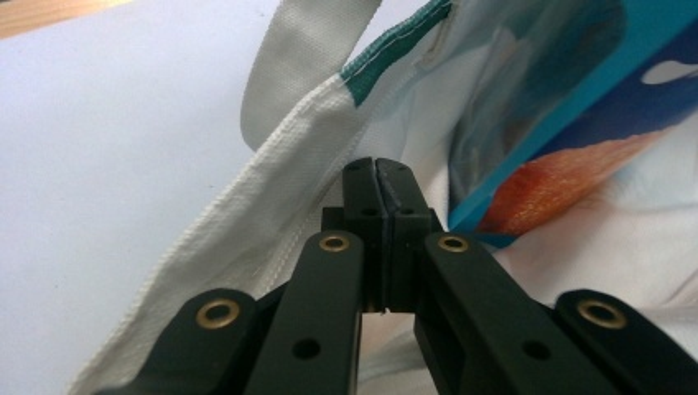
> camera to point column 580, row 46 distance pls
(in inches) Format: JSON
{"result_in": 3.3}
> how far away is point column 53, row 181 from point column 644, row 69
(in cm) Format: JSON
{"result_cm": 24.1}
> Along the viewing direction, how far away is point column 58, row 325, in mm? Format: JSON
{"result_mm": 154}
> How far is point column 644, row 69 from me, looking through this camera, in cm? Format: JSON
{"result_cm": 7.8}
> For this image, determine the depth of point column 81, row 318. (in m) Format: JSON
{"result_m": 0.156}
